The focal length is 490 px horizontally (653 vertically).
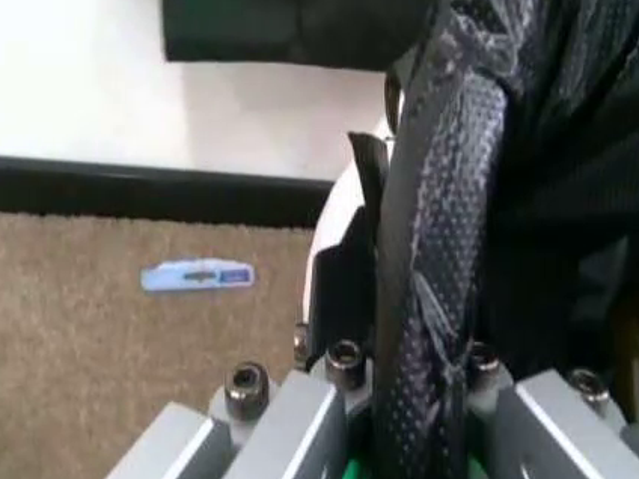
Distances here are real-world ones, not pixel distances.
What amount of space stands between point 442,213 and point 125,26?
0.372 metres

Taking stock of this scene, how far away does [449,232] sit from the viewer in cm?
8.4

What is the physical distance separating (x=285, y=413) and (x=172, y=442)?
0.018m

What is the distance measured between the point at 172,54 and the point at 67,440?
24.8 centimetres

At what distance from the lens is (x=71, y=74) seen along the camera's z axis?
409 millimetres

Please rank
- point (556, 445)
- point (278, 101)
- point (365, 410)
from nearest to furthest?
point (556, 445)
point (365, 410)
point (278, 101)

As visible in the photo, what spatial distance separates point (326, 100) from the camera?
455 millimetres

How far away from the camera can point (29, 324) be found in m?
0.429

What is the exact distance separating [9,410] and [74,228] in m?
0.143

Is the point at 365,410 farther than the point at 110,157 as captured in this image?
No

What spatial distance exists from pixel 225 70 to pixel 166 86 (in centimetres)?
5.2

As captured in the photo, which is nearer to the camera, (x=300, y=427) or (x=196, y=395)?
(x=300, y=427)

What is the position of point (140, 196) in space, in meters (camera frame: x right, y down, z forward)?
(-0.177, -0.032, 0.490)

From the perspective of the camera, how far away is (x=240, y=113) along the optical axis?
0.453 metres

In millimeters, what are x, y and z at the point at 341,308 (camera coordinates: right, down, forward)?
(5, 12, 117)

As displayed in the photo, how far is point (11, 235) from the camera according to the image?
465 mm

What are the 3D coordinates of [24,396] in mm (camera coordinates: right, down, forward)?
(-237, 95, 400)

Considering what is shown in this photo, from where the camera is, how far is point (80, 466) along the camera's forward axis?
38.5 cm

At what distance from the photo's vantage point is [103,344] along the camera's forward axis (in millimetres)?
436

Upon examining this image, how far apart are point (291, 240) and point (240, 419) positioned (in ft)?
1.459

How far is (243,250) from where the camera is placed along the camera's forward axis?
0.517 m

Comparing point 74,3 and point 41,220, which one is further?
point 41,220

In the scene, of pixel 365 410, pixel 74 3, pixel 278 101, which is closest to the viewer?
pixel 365 410
